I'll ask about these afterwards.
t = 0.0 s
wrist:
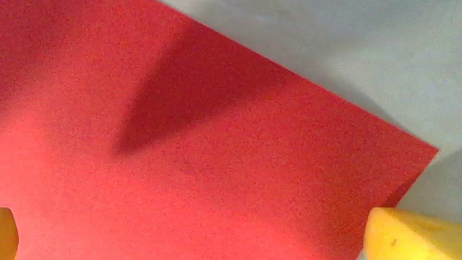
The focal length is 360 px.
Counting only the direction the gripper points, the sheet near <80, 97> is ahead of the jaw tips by 0.016 metres.
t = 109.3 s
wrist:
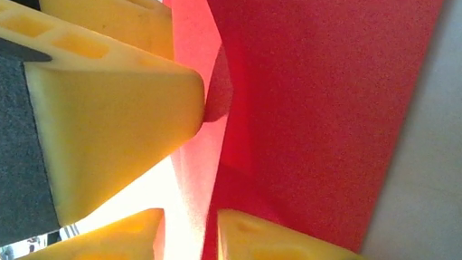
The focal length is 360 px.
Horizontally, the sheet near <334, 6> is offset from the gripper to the right.
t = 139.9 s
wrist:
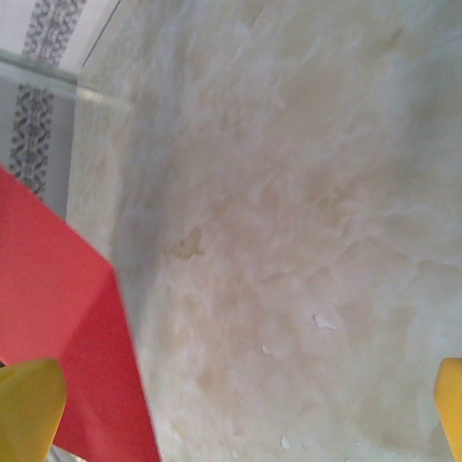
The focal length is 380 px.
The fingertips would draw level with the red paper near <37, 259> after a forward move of 0.095 metres.
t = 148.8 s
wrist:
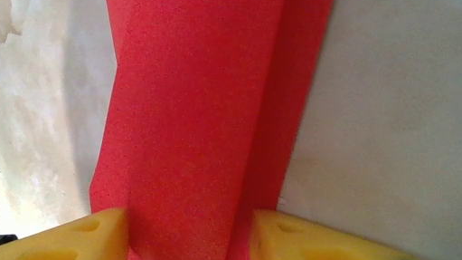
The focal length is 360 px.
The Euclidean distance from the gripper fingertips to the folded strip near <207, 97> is 0.036 metres.
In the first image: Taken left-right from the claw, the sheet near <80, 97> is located 0.029 metres left.
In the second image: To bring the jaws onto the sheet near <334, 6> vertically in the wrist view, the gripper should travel 0.055 metres up.
